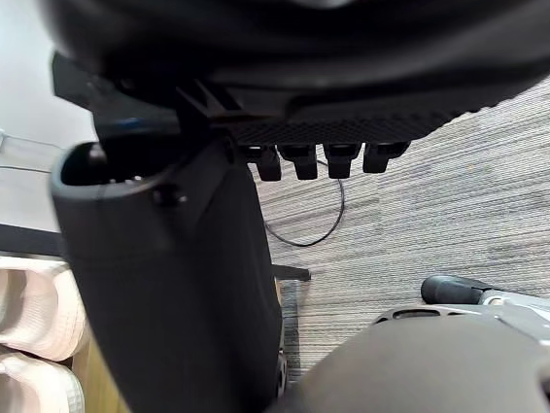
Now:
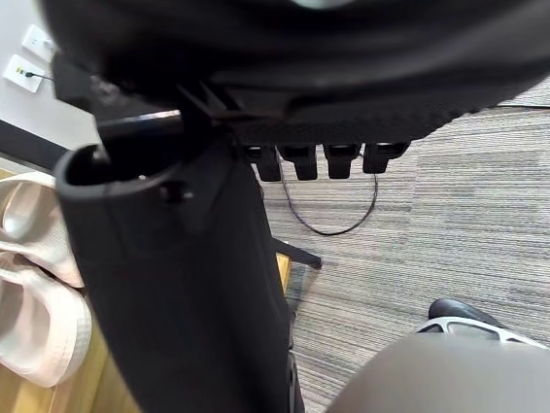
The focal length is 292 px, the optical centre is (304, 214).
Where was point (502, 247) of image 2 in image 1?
[471, 212]
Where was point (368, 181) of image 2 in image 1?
[334, 184]
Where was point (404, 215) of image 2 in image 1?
[374, 207]
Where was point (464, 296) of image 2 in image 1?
[450, 268]
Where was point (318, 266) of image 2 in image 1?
[307, 278]
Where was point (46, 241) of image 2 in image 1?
[22, 324]
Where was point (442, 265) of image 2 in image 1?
[421, 244]
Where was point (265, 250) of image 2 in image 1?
on the gripper
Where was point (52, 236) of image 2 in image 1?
[27, 317]
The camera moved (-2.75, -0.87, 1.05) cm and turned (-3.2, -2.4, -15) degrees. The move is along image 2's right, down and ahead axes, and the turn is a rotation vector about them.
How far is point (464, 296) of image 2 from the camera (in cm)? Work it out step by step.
In image 1: (450, 268)
Lens distortion: small
Corrected for the turn = (450, 268) rotated by (3.2, 2.4, 15) degrees = (446, 290)
Disparity in x = 446 − 464 = -18 px
Pixels from centre = 446 − 304 = 142 px
Depth = (focal length × move right − pixels from centre × move ahead) ÷ disparity = (292 × (-2.75) − 142 × 1.05) ÷ (-18) = (-803 − 149.1) ÷ (-18) = -952.1 ÷ (-18) = 52.9 cm
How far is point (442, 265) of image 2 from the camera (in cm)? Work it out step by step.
In image 1: (421, 244)
Lens distortion: small
Corrected for the turn = (421, 244) rotated by (3.2, 2.4, 15) degrees = (425, 259)
Disparity in x = 425 − 442 = -17 px
Pixels from centre = 425 − 304 = 121 px
Depth = (focal length × move right − pixels from centre × move ahead) ÷ disparity = (292 × (-2.75) − 121 × 1.05) ÷ (-17) = (-803 − 127.05) ÷ (-17) = -930.05 ÷ (-17) = 54.7 cm
